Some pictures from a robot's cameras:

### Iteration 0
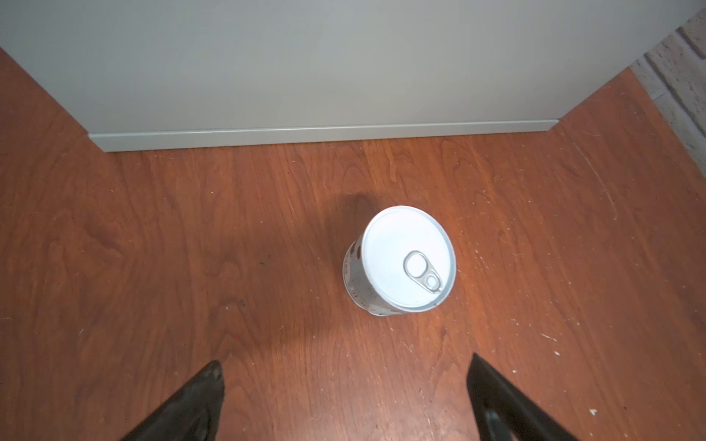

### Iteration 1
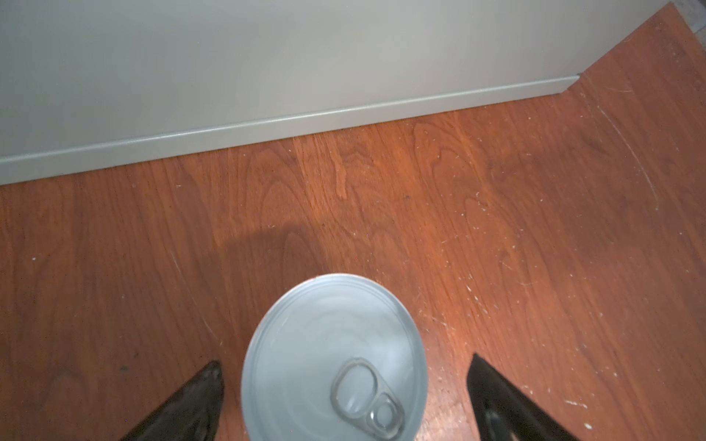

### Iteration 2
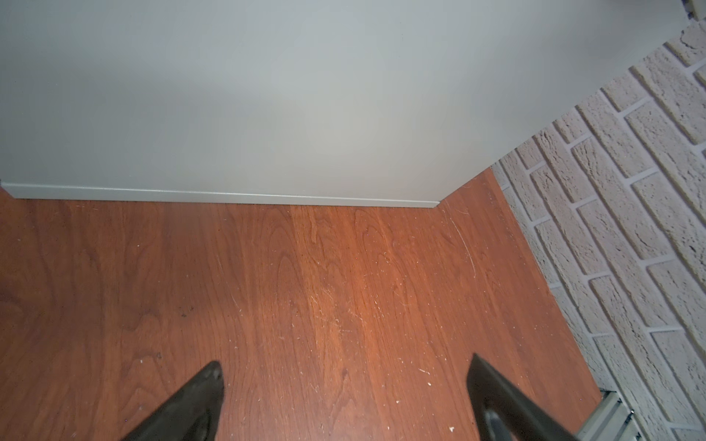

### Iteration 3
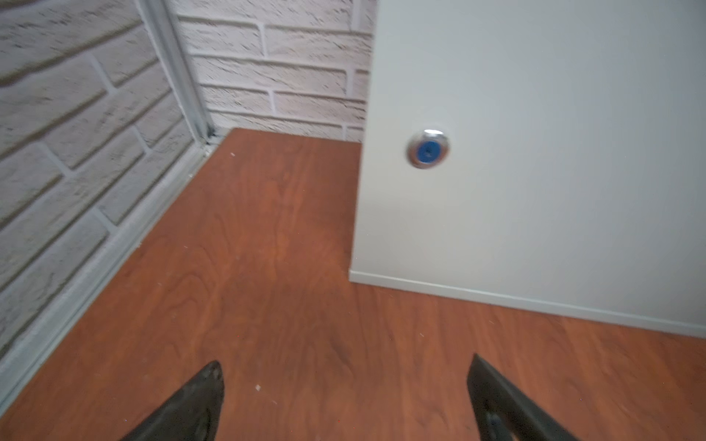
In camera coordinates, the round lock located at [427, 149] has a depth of 0.161 meters.
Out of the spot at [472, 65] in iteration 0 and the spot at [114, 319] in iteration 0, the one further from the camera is the spot at [472, 65] in iteration 0.
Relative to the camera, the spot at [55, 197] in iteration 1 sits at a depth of 0.151 meters.
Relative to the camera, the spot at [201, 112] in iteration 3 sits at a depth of 0.485 meters.
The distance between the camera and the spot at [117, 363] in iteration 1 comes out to 0.137 meters.
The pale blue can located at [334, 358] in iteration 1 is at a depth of 0.101 meters.
